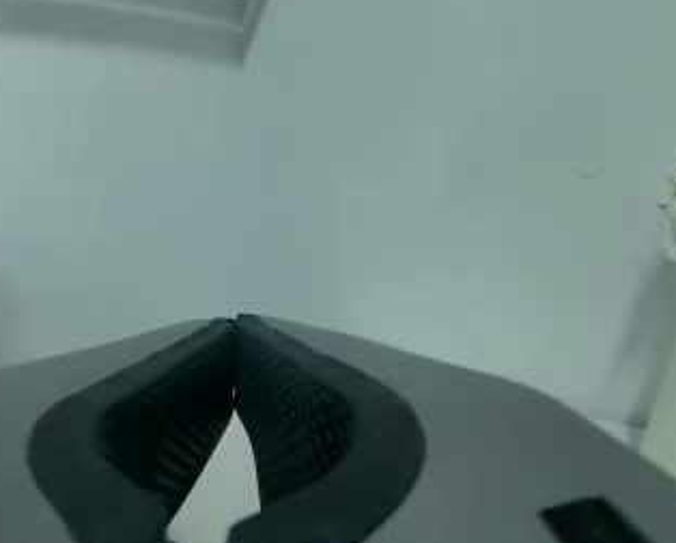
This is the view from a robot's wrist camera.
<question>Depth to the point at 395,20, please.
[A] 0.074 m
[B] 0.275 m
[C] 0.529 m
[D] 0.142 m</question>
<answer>C</answer>
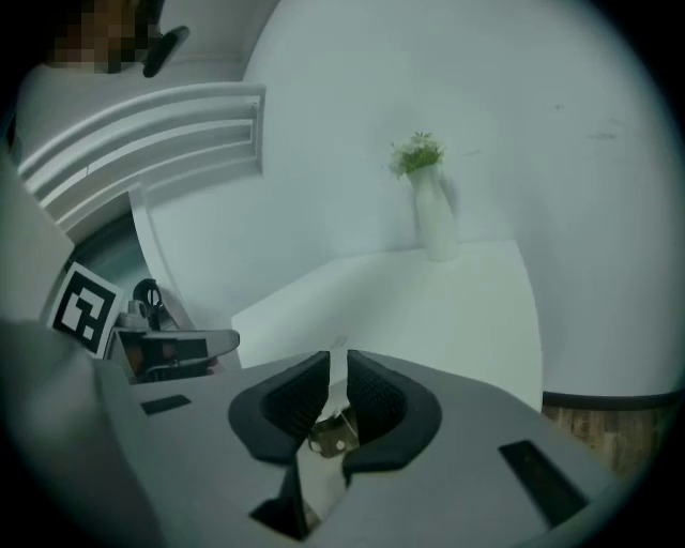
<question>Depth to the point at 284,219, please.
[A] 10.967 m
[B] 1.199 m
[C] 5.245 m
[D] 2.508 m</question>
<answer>B</answer>
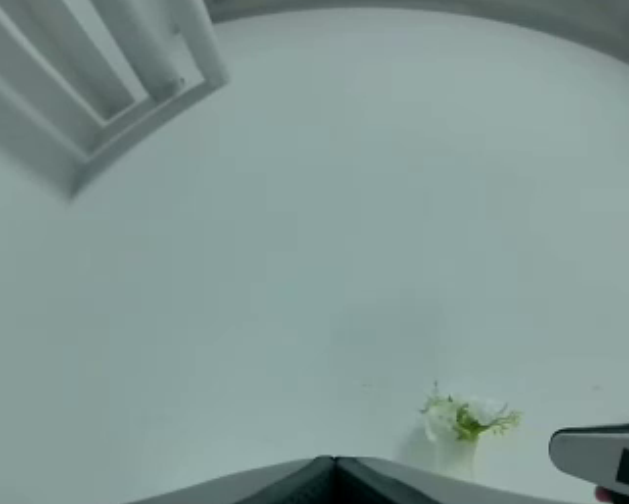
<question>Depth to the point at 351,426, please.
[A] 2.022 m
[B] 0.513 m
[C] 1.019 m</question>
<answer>B</answer>
